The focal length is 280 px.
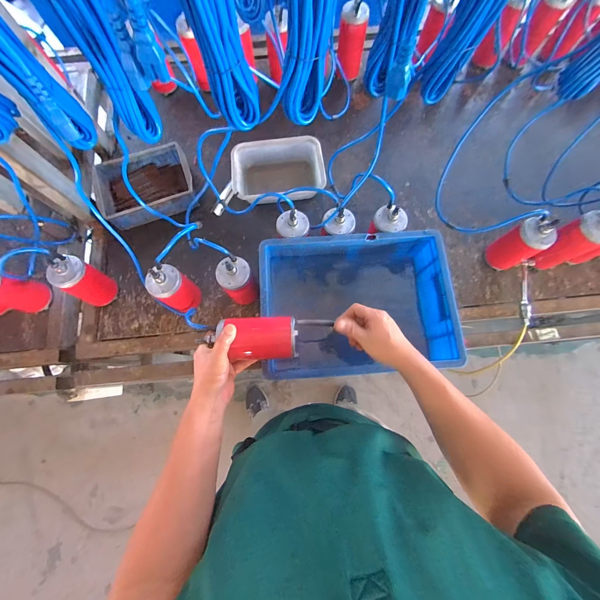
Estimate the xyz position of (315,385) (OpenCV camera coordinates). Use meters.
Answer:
(0.075, 0.420, 1.375)

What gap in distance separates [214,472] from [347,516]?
255mm

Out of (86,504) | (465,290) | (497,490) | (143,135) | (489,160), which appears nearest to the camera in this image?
(497,490)

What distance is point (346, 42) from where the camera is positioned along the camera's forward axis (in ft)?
2.56

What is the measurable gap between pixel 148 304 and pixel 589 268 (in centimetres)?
115.5

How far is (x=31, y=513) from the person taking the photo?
1.24 meters

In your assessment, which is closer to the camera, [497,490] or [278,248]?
[497,490]

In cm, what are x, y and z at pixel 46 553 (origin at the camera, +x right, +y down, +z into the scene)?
(-107.5, 107.2, 117.6)

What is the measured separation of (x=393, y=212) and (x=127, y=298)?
68.9cm

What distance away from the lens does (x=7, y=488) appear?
129.1cm

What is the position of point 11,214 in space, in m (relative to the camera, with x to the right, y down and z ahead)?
(-0.642, -0.191, 0.616)

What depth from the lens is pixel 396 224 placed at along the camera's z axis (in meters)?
0.61

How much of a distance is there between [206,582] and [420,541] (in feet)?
0.56

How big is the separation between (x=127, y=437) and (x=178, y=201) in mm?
1204

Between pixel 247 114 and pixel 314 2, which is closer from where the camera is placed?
pixel 247 114

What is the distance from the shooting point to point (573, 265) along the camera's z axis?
28.06 inches

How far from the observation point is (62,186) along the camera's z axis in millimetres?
640

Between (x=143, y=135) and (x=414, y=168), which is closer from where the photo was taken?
(x=143, y=135)

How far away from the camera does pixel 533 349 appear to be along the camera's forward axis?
1.42m

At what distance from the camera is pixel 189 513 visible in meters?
0.36

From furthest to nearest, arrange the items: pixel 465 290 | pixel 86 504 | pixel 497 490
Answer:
pixel 86 504
pixel 465 290
pixel 497 490

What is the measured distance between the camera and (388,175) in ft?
2.71

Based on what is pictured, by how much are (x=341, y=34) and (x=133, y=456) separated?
5.951ft
